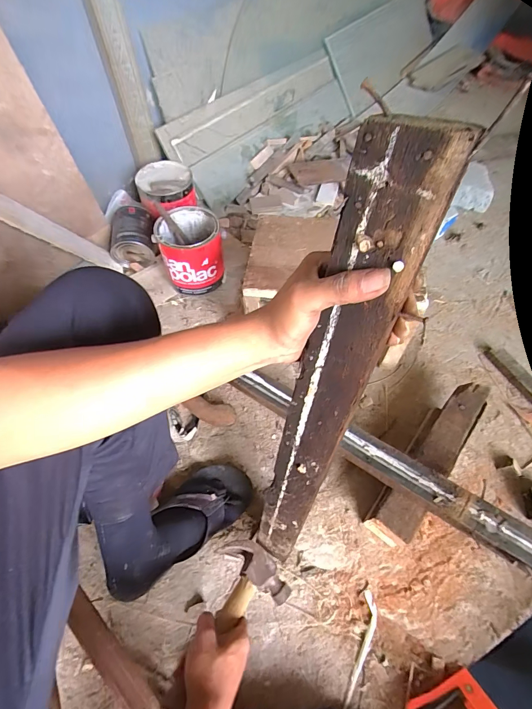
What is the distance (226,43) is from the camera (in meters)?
1.069

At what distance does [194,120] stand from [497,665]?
1.463 metres

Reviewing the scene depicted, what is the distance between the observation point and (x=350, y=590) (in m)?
0.557

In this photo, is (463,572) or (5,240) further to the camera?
(5,240)

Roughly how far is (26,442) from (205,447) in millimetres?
439

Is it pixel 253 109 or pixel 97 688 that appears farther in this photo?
pixel 253 109

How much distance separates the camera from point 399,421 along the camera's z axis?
691 mm

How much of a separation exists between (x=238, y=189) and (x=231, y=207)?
0.268 ft

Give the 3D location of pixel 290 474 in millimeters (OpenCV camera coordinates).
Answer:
(30, 144, 413)

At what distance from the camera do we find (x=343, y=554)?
57.0 centimetres

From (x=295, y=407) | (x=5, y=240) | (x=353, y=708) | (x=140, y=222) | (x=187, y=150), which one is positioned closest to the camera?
(x=295, y=407)

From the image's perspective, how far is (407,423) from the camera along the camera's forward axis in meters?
0.688

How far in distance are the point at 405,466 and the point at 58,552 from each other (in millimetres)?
468

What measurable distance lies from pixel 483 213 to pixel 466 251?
0.724 ft

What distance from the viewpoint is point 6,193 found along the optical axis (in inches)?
29.41

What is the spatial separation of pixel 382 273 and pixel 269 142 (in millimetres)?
1184

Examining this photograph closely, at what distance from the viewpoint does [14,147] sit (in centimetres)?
71.7

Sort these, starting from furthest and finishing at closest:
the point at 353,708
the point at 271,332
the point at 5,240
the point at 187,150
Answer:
the point at 187,150 → the point at 5,240 → the point at 353,708 → the point at 271,332

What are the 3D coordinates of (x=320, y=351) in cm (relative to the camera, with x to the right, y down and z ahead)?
(4.6, -0.3, 28.9)

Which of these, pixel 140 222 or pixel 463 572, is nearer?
pixel 463 572

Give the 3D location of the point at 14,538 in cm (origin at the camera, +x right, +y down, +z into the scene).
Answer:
(-21.1, 15.5, 28.8)

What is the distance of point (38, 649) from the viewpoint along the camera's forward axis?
26.5cm

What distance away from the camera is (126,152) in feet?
3.307
